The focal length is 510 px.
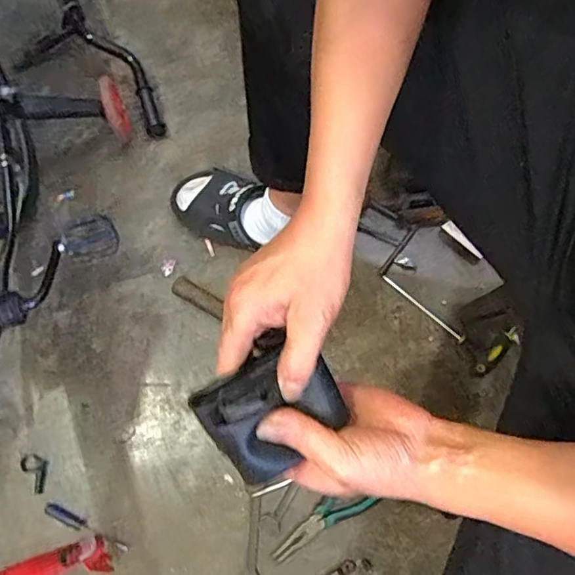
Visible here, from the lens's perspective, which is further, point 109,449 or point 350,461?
point 109,449

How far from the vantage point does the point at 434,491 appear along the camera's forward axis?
350mm

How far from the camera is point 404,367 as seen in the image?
2.557 ft

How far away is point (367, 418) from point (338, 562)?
1.396 ft

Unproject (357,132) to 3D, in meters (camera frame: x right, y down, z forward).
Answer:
(0.046, -0.102, 0.339)

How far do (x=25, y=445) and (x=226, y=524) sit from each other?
0.32m

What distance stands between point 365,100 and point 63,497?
26.88 inches

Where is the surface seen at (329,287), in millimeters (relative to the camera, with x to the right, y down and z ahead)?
(27, 0, 338)

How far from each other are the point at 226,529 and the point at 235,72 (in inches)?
31.00

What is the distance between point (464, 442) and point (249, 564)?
46.9 centimetres

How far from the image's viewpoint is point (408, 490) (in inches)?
13.97

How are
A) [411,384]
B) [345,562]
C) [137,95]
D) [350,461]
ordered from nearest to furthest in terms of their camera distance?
[350,461], [345,562], [411,384], [137,95]

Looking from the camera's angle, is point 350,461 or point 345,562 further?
point 345,562

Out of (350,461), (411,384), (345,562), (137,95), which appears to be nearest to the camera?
(350,461)

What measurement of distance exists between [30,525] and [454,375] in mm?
639

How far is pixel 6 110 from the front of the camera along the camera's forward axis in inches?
29.32

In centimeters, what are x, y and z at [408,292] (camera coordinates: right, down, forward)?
(19.2, 0.8, 81.5)

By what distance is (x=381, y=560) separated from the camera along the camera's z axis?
70.2 cm

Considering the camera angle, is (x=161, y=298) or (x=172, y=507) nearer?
(x=172, y=507)

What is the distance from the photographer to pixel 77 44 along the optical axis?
36.70 inches

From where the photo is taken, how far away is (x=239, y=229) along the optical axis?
777mm

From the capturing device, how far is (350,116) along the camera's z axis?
0.34 meters

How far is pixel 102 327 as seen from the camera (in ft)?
2.66
